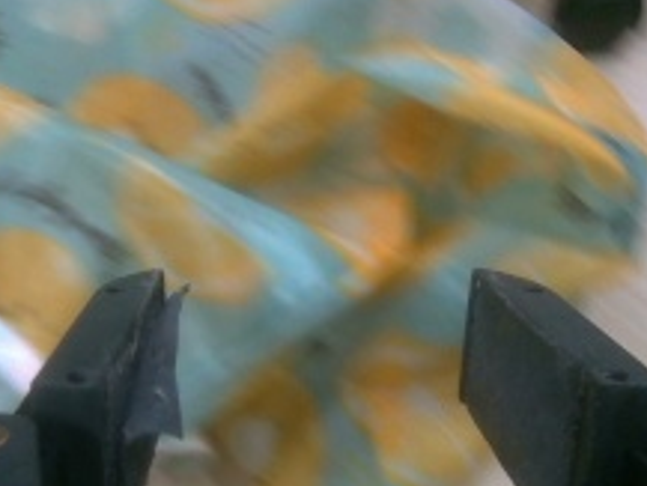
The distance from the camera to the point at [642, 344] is 20 cm.
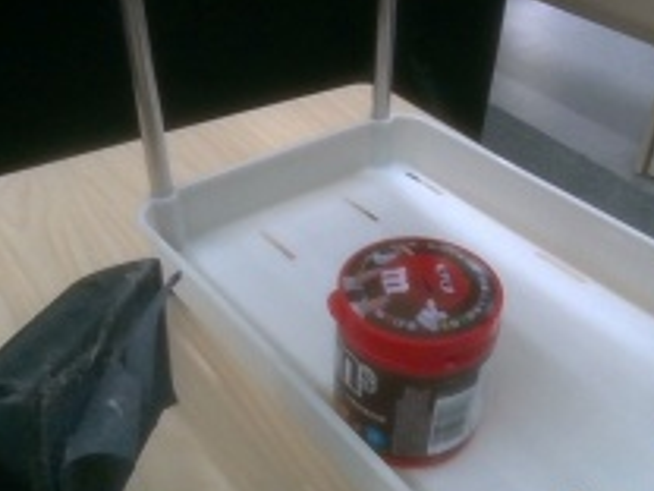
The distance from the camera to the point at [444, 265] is 27 cm.
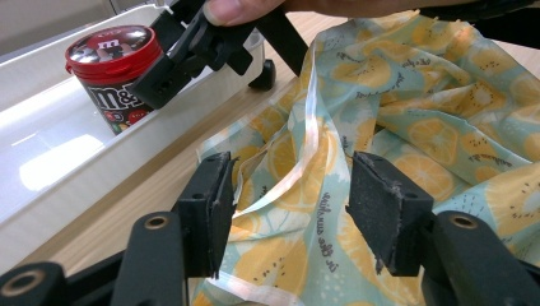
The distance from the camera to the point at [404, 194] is 7 cm.
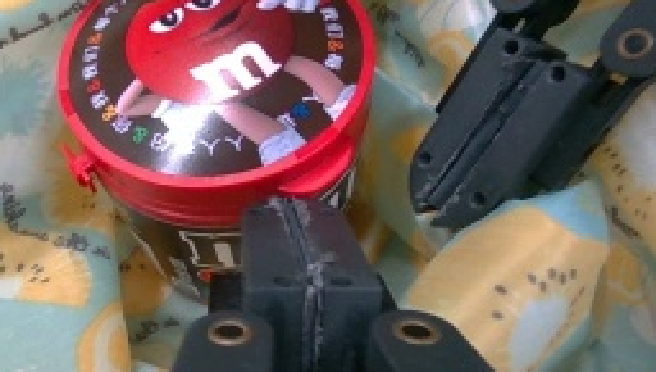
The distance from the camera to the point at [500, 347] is 9 cm.
